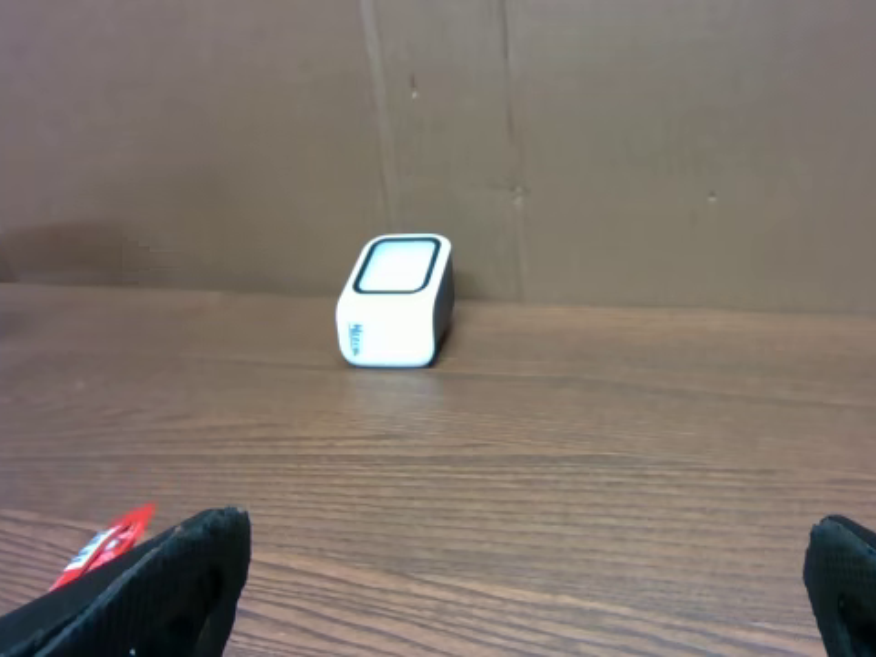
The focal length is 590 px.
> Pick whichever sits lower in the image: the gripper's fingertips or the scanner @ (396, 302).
the gripper's fingertips
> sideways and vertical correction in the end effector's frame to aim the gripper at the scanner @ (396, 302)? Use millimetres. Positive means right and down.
[-116, 125]
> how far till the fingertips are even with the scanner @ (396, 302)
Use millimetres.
408
